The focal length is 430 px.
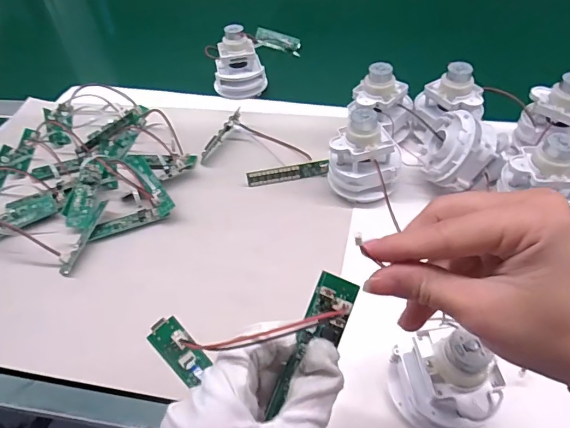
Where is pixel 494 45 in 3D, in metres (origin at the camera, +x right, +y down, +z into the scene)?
(0.411, -0.331, 0.850)

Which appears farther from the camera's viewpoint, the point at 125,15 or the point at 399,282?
the point at 125,15

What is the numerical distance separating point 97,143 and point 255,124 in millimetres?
191

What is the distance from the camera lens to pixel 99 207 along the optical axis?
0.440 meters

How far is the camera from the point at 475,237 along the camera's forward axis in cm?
17.0

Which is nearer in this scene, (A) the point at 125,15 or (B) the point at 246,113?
(B) the point at 246,113

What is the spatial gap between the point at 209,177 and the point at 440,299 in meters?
0.339

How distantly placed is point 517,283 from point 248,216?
0.306m

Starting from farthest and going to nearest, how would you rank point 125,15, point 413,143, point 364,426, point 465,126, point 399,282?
point 125,15 → point 413,143 → point 465,126 → point 364,426 → point 399,282

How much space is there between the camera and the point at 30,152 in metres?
0.525

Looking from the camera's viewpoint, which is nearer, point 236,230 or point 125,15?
point 236,230

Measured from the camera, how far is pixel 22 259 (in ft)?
1.384

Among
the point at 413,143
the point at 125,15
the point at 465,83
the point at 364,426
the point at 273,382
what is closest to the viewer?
the point at 273,382

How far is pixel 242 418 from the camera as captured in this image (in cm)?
17.7

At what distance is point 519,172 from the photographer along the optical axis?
37.0cm

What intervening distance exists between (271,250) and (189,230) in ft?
0.285

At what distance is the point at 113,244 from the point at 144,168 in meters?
0.091

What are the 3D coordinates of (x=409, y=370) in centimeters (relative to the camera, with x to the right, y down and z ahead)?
(8.1, 10.1, 28.0)

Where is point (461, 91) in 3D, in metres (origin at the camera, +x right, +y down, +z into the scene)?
(0.178, -0.123, 0.438)

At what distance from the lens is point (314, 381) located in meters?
0.196

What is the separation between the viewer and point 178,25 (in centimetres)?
111.8

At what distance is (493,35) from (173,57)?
782 mm

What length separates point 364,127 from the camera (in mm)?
393
